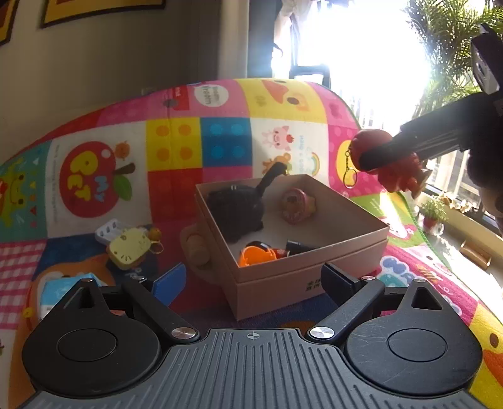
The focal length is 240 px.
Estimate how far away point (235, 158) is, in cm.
43.6
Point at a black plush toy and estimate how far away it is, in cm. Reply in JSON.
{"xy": [239, 208], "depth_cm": 30.7}
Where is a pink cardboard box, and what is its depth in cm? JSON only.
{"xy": [314, 274], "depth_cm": 21.8}
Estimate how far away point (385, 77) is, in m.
1.677
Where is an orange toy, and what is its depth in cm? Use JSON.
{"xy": [256, 255], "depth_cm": 25.0}
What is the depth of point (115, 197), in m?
0.346
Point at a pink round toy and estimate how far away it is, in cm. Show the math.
Position in the image: (295, 204)
Edges: (297, 188), (299, 222)
Size in the image = sqrt((299 - 297)^2 + (222 - 188)^2) = 34 px
Actual size: about 5.4 cm
Distance = focal length * actual size / size in the image = 240 * 5.4 / 34 = 38.1 cm
